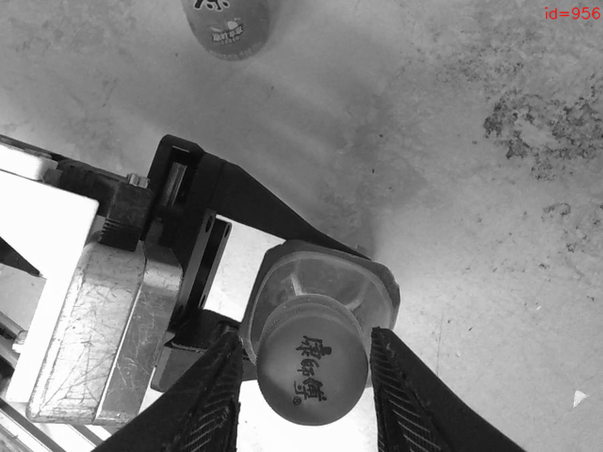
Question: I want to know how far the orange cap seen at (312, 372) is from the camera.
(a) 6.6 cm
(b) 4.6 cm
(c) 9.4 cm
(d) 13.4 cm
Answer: (c) 9.4 cm

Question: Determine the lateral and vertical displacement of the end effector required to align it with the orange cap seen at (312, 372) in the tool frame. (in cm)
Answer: 0.1 cm to the right; 0.4 cm down

